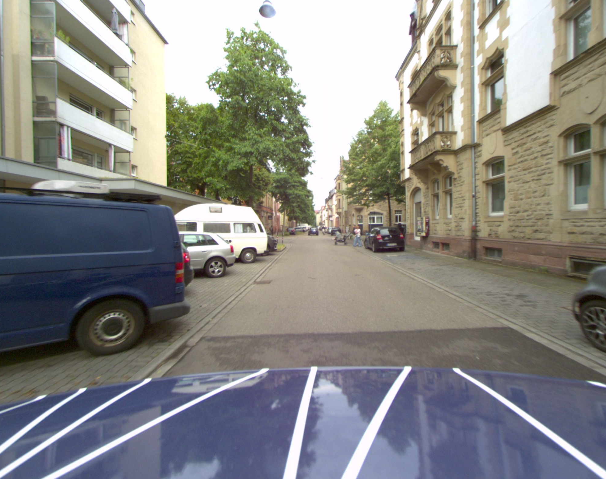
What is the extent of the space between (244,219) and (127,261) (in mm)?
8432

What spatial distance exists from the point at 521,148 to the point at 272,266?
9.68 meters

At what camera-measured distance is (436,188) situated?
1400 centimetres

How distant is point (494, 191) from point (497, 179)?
34.1 inches

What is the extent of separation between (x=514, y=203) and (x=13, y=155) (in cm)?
1999

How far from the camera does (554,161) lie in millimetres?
6944

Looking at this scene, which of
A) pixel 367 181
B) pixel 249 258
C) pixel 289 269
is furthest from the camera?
pixel 367 181

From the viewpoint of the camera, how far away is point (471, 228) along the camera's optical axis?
10.7m

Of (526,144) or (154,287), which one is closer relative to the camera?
(154,287)

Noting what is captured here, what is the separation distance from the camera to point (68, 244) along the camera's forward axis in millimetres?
3283

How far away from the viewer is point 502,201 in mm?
9624

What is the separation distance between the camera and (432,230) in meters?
14.2

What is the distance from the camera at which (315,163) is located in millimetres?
18087

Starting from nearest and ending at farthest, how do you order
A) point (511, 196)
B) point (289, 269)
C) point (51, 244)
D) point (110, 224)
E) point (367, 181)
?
point (51, 244), point (110, 224), point (511, 196), point (289, 269), point (367, 181)

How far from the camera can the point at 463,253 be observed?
11099 mm

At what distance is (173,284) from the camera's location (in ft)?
12.9

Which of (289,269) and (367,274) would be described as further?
(289,269)

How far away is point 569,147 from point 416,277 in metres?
5.11

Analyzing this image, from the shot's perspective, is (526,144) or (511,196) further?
(511,196)

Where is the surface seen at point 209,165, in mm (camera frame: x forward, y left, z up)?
(17911, 5968, 4771)

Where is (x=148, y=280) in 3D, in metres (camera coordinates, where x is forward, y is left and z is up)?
(3.67, 1.96, -0.51)

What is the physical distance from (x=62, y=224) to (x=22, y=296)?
81 cm

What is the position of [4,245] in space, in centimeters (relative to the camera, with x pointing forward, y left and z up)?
(298, 305, -5)
